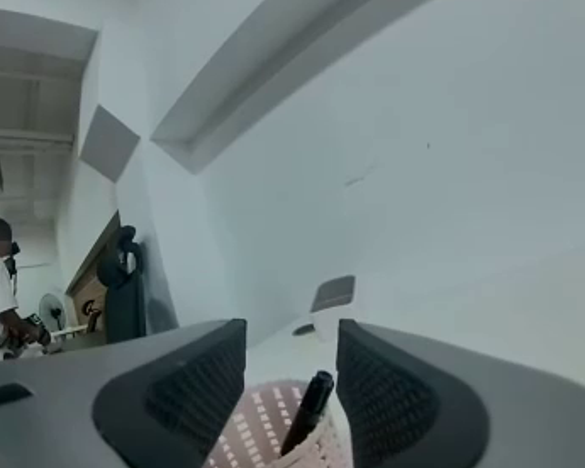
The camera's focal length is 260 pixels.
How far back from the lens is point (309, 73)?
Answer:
60 centimetres
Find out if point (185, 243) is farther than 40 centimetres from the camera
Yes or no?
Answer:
yes
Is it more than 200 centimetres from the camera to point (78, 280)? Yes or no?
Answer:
yes
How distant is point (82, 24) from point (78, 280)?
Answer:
362 centimetres
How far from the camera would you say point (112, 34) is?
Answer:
81 centimetres
